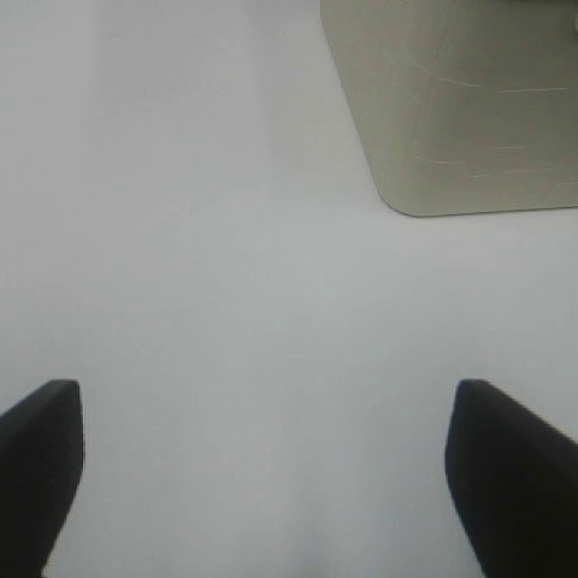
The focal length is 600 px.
forward fingertip travel left to the beige box at (x=482, y=108) = 27.2cm
side shift to align with the beige box at (x=482, y=108) = Right by 13.6cm
Vertical direction from the tool axis to the beige box at (x=482, y=108) in wrist view = Up
